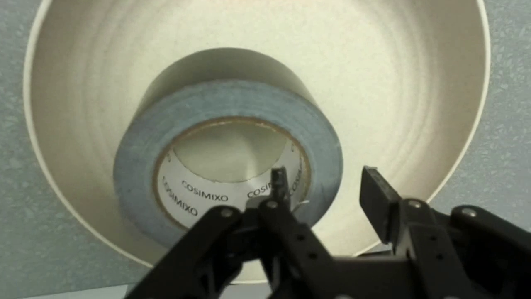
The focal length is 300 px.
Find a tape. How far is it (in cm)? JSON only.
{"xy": [223, 98], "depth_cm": 12.5}
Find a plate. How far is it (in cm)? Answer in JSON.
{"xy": [398, 74], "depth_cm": 19.0}
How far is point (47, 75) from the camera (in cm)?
15.0
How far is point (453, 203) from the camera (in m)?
0.290
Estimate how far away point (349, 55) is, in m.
0.186
